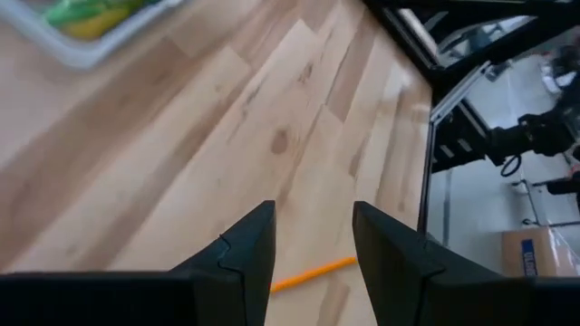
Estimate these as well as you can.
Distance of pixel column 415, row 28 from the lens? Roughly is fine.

63 cm from the camera.

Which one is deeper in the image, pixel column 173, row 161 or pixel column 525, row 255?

Looks like pixel column 525, row 255.

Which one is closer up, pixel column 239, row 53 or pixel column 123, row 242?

Pixel column 123, row 242 is nearer the lens.

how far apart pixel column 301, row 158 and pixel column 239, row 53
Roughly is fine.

roughly 14 cm

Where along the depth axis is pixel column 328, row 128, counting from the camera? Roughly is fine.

I'd estimate 38 cm.

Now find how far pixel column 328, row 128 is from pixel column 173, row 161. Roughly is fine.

Estimated: 21 cm.

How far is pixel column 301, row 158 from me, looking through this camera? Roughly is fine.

Looks like 33 cm.

